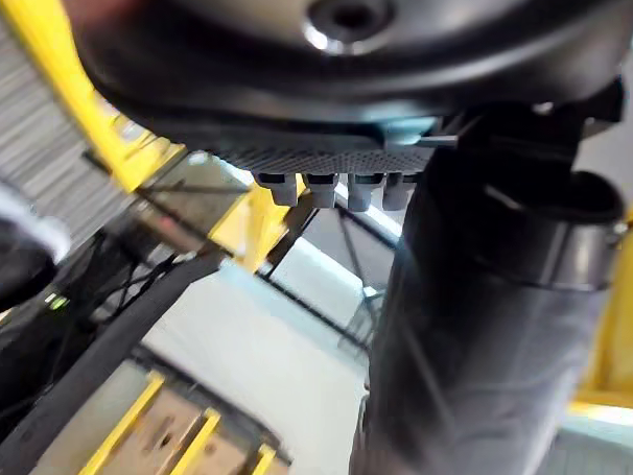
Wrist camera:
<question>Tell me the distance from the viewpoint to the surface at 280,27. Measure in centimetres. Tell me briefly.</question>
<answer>Looking through the camera, the surface at 280,27 is about 4.1 cm away.</answer>
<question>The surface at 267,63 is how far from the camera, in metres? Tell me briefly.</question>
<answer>The depth of the surface at 267,63 is 0.044 m.</answer>
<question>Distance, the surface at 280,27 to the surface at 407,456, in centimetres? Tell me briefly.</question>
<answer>The 3D distance between the surface at 280,27 and the surface at 407,456 comes to 8.3 cm.</answer>
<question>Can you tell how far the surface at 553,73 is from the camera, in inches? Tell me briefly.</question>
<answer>The depth of the surface at 553,73 is 1.6 in.</answer>
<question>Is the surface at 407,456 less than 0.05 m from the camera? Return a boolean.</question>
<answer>False</answer>
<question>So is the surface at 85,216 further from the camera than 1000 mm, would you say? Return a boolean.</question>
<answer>True</answer>
